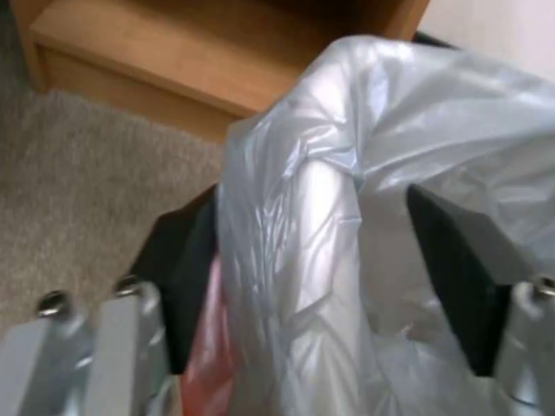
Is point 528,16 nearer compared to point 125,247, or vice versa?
point 125,247

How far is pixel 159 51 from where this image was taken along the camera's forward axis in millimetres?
406

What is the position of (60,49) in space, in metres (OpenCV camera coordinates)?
(-0.244, -0.134, 0.384)

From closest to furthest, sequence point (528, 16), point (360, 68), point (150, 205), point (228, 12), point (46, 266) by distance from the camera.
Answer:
point (360, 68) → point (46, 266) → point (150, 205) → point (228, 12) → point (528, 16)

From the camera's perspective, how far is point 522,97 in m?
0.12

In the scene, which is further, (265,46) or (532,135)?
(265,46)

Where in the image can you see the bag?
[339, 228]

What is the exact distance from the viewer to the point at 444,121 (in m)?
0.12

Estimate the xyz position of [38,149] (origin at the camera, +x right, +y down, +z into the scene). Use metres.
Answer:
(-0.270, -0.050, 0.388)

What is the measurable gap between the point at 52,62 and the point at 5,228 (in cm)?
15.8

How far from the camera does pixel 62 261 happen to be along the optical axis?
345 millimetres

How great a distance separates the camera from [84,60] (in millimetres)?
397

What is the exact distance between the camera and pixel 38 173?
376 mm

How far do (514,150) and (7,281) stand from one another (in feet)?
1.32

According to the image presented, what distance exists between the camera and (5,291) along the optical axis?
0.32 m

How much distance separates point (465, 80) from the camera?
0.366ft

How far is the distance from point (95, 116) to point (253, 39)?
214 mm
